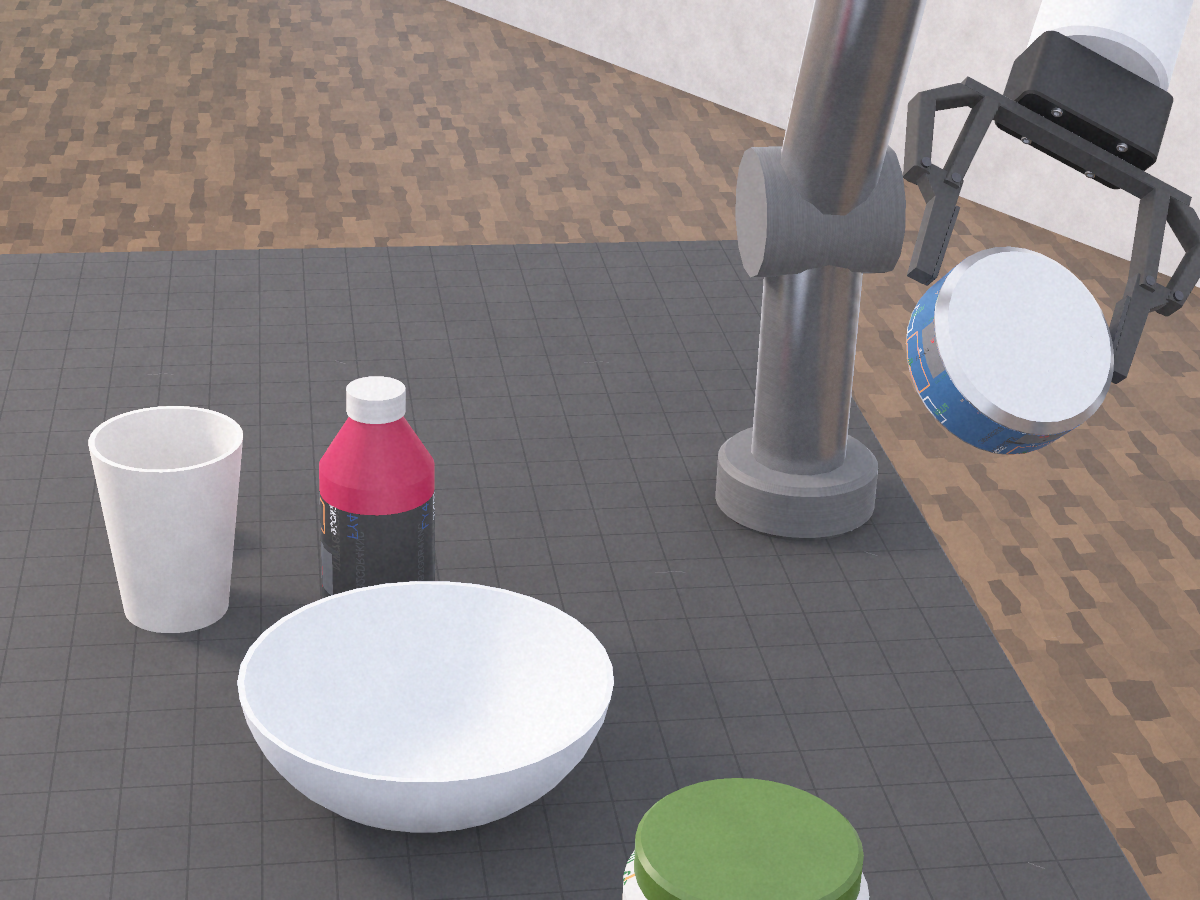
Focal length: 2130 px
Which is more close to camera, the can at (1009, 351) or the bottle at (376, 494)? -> the can
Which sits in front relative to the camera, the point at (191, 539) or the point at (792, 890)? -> the point at (792, 890)
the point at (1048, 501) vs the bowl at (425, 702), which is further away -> the point at (1048, 501)
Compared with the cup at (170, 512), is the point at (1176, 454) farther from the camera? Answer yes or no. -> yes
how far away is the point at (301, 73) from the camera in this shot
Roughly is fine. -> ~448 centimetres
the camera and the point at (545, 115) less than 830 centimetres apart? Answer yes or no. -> yes
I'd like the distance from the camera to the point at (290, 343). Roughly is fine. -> ~149 centimetres
